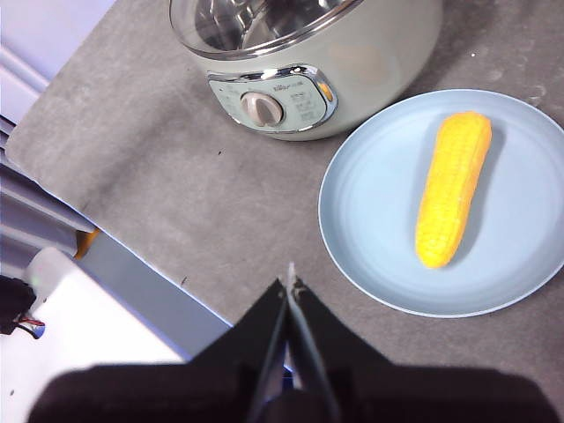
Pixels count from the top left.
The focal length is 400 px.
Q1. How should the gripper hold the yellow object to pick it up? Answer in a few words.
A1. Gently, across its narrow middle.

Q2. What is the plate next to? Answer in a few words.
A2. The pot-like appliance with a dial.

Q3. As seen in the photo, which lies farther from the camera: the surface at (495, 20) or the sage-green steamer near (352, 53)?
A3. the surface at (495, 20)

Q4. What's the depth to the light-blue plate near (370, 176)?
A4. approximately 374 millimetres

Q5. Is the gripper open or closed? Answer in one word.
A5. Closed

